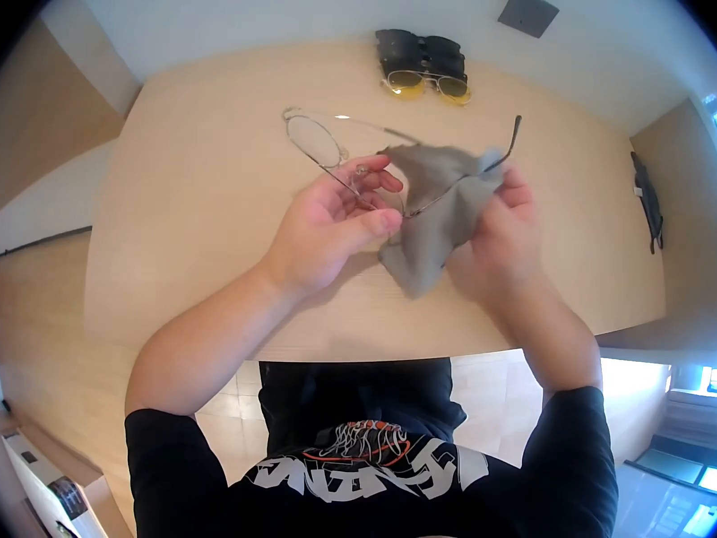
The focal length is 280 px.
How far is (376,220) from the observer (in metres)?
0.21

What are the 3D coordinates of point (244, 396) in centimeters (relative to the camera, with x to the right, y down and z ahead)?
(-47.5, 51.7, 97.8)

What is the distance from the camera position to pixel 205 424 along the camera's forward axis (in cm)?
83.3

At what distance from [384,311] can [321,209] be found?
0.13m

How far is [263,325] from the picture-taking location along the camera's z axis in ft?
0.78

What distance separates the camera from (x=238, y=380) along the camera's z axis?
973 mm

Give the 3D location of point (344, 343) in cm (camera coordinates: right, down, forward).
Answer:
(-1.4, 7.8, 28.3)

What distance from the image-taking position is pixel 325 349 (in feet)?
0.92

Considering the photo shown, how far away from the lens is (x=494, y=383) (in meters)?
1.04

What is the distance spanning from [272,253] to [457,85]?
44.8 cm

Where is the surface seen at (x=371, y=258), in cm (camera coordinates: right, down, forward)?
(1.3, -1.1, 29.7)

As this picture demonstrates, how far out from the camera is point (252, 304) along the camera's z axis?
0.721 feet

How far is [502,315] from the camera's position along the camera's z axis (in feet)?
0.89

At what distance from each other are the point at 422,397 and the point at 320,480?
12.21 inches

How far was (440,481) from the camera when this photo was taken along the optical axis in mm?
217
